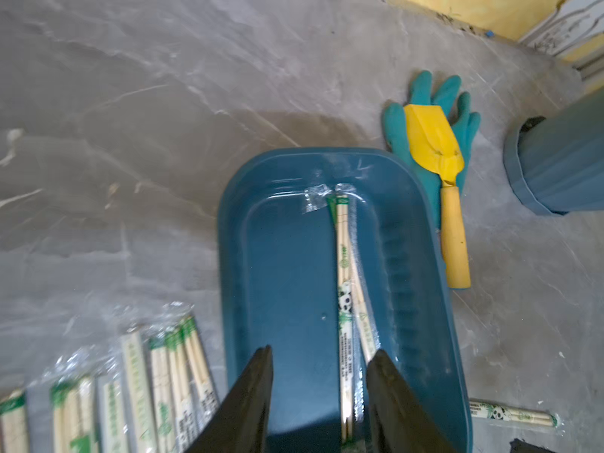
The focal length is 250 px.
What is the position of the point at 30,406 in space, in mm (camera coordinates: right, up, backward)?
(-170, -106, -171)

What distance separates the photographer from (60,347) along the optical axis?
17.8 centimetres

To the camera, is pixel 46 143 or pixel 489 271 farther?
pixel 489 271

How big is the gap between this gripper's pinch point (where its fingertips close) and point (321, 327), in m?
0.134

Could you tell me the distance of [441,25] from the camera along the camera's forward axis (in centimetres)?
33.6

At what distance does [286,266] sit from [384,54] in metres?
0.264

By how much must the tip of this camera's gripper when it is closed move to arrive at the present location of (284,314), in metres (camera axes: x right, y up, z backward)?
(-0.019, -0.021, -0.122)

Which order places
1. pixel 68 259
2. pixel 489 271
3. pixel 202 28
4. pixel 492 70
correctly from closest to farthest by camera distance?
pixel 68 259 < pixel 202 28 < pixel 489 271 < pixel 492 70

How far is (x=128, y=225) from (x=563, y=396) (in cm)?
50.0

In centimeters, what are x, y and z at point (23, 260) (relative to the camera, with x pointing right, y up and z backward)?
(-18.5, -2.1, -17.9)

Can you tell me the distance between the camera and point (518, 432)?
0.886 feet

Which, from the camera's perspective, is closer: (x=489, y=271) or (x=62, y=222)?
(x=62, y=222)

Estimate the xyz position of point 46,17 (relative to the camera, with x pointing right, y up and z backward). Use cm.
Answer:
(-19.8, 15.2, -20.4)

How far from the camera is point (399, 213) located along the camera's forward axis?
0.228 m

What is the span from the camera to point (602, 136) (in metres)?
0.227

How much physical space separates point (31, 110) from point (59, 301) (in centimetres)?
13.1

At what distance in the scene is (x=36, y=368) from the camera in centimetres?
17.4

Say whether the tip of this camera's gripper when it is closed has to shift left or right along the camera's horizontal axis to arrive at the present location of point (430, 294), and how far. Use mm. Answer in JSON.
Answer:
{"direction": "right", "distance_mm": 102}

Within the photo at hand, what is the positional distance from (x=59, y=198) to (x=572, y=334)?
22.18 inches

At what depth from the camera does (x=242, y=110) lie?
0.781 feet

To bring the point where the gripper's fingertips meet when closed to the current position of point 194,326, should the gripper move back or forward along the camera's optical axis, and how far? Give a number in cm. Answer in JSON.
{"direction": "forward", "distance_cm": 10.4}

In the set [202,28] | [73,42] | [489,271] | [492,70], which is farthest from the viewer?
[492,70]

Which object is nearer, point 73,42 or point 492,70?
point 73,42

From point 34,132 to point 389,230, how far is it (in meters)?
0.290

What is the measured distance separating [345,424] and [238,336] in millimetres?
118

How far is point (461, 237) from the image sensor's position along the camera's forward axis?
254 mm

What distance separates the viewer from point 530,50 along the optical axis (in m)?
0.388
